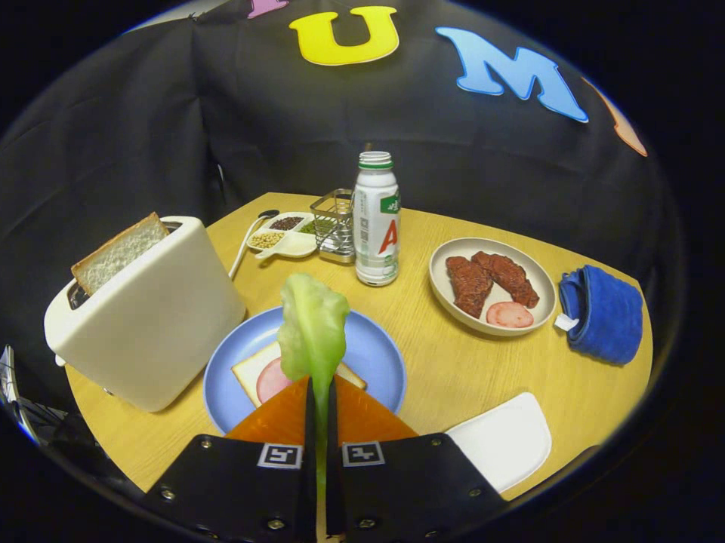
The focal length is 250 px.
What's the as-the-crow-flies distance from the bread at pixel <248, 370> to the point at <391, 427>? In cm, please. No need to be exact.
Answer:
18 cm.
